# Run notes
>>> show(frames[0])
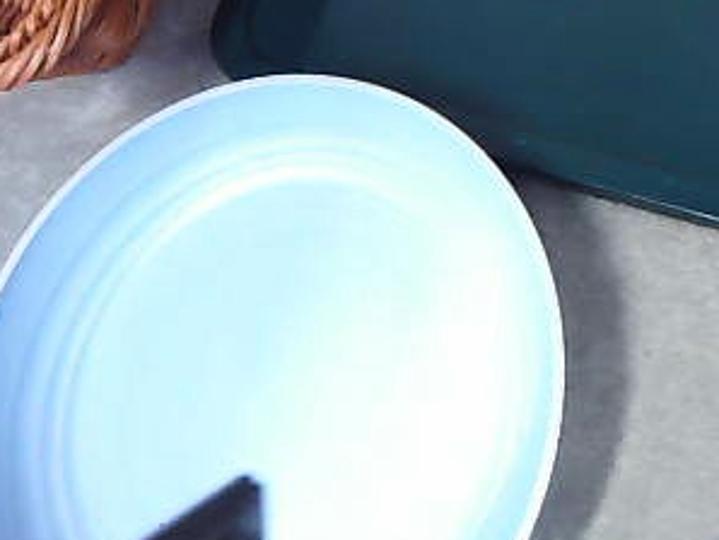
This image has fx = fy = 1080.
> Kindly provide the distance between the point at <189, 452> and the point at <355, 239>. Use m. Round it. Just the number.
0.08
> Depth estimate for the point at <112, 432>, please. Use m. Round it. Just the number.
0.37
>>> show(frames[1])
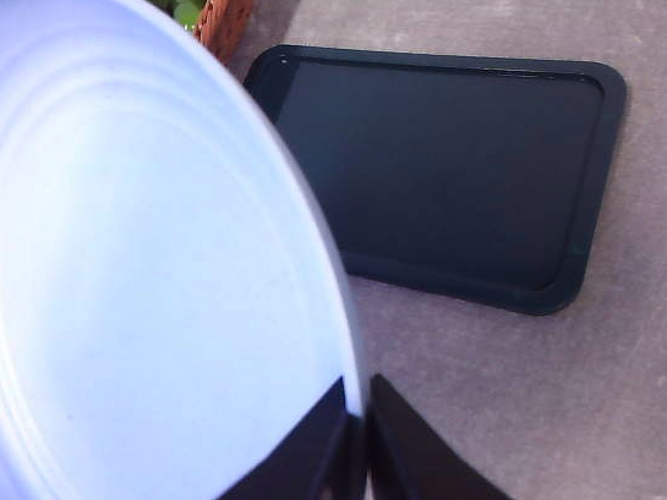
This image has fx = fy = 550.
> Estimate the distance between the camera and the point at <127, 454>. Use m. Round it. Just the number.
0.17
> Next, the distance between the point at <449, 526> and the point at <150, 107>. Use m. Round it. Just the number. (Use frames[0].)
0.19
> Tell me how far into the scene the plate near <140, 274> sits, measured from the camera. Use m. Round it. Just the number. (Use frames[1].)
0.16
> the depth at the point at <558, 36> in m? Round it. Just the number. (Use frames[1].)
0.36
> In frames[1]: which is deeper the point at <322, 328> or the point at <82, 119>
point at <82, 119>
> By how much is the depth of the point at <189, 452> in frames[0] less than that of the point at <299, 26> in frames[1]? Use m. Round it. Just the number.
0.09
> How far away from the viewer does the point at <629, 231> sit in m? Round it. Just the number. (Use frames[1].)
0.30
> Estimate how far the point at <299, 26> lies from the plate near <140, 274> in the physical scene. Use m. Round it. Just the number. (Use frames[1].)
0.34
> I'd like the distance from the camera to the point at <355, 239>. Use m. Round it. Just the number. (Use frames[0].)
0.35
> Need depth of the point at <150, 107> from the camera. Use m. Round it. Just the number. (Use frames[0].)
0.40
